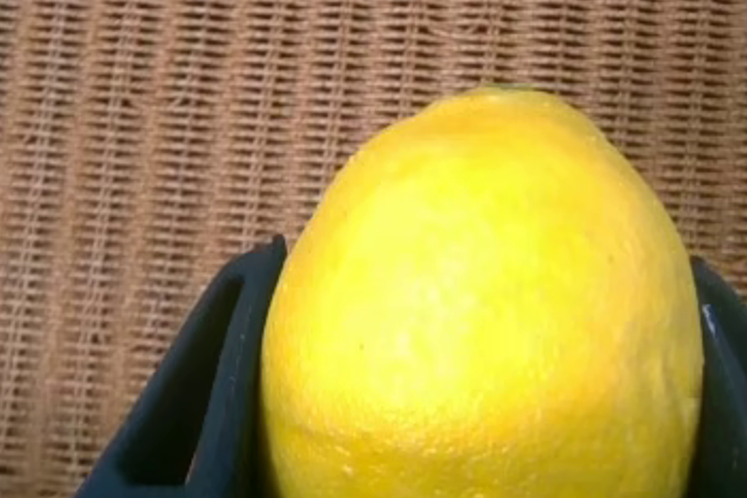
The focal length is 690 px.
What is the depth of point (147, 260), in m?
0.270
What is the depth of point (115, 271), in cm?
27.0
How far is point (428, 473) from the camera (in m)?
0.085
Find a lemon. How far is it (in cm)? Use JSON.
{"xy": [479, 384], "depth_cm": 8.4}
